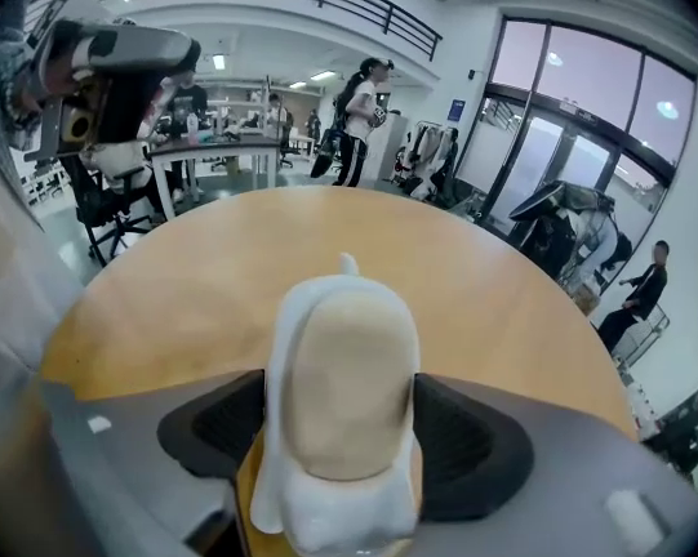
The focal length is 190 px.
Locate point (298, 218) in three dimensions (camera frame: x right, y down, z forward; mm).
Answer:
(-87, -105, 324)

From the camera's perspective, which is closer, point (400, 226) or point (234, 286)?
point (234, 286)

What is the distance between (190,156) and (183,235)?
1.11 m

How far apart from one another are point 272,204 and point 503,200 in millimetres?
3494

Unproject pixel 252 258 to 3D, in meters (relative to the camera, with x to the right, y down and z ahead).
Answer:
(-0.120, -0.025, 0.226)

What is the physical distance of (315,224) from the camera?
12.48 inches

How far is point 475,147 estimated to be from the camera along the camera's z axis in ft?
8.66

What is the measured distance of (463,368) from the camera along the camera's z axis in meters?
0.17

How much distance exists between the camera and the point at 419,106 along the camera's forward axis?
308.0 cm

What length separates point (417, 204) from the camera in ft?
1.77

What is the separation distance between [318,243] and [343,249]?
0.127 ft

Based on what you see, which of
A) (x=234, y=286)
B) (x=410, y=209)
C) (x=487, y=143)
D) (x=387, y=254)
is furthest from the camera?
(x=487, y=143)

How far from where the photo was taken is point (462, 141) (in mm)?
2705

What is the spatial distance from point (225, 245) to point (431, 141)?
12.363 ft

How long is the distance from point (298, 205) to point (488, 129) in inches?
152.50

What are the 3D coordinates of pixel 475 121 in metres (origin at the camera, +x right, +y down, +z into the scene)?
(2.176, -2.658, 2.457)

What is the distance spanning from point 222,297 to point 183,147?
126.9cm

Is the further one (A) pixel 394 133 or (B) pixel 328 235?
(A) pixel 394 133

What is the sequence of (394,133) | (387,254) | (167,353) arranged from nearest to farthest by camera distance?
1. (167,353)
2. (387,254)
3. (394,133)

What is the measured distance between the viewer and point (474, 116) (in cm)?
239.0

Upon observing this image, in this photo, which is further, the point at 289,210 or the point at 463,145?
the point at 463,145

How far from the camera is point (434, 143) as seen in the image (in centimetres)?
278.3

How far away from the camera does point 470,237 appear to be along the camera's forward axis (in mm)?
444
